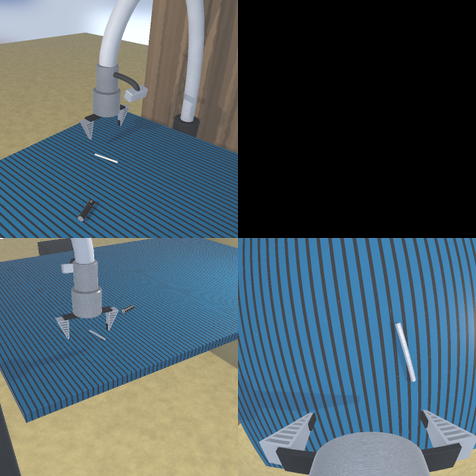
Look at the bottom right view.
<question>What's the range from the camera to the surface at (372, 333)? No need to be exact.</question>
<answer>7 inches</answer>
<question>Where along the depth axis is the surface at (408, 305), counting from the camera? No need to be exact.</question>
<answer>7 inches</answer>
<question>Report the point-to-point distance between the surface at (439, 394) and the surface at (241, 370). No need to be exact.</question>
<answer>11 inches</answer>
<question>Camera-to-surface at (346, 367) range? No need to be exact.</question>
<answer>8 inches</answer>
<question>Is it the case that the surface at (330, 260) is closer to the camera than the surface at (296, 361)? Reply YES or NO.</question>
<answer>YES</answer>
